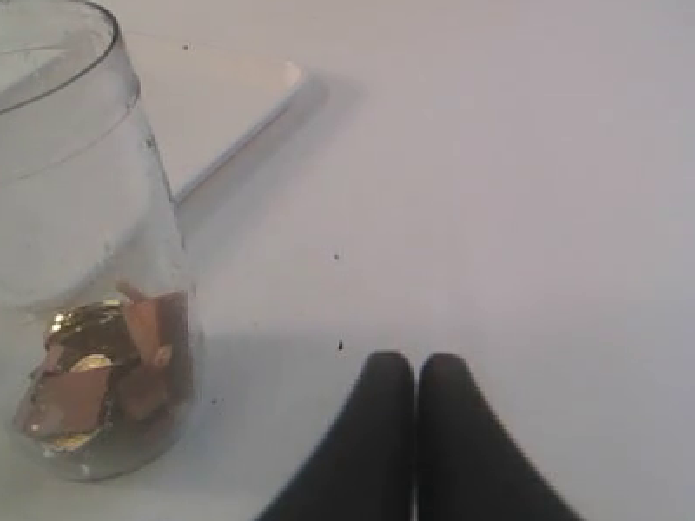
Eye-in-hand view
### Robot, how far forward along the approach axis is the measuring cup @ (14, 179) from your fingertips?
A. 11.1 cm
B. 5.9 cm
A.

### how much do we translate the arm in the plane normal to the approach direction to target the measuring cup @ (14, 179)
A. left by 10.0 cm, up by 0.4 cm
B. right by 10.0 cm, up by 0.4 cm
A.

